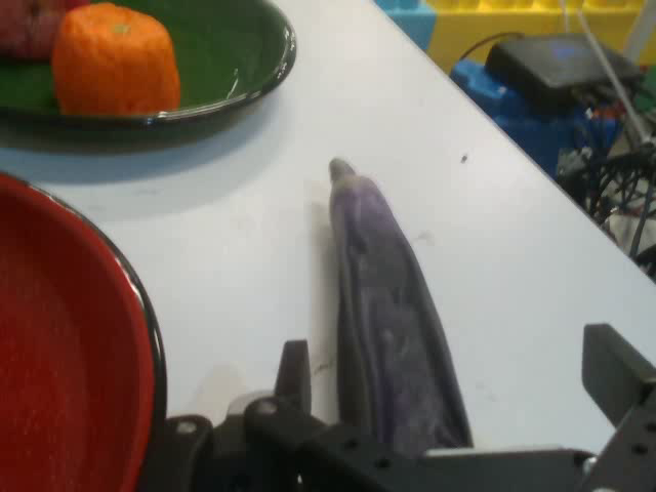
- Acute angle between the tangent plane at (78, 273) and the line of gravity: 39°
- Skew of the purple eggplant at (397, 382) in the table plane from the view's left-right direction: 83°
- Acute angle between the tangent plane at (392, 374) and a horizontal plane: 6°
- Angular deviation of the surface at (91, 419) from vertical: 59°
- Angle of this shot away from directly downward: 48°
